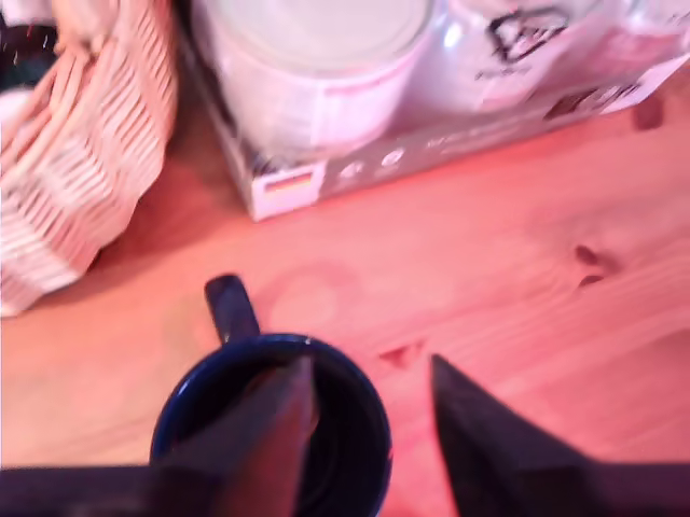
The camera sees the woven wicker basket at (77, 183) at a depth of 20 cm.
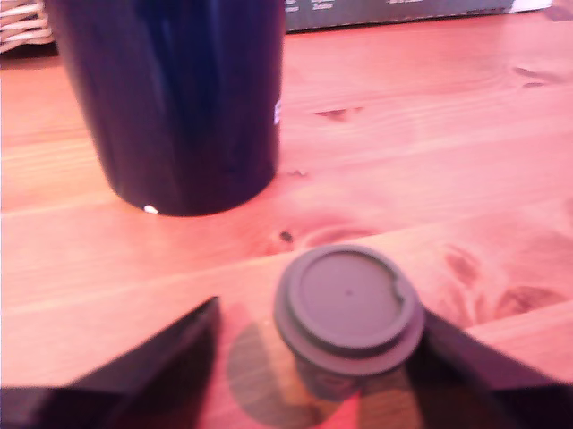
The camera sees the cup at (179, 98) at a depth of 13 cm.
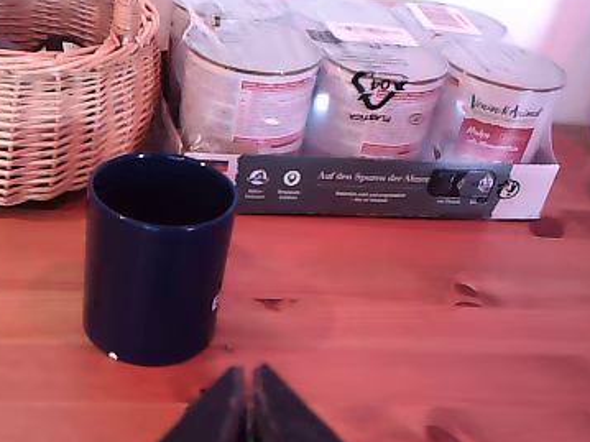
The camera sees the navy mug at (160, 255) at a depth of 38 cm.
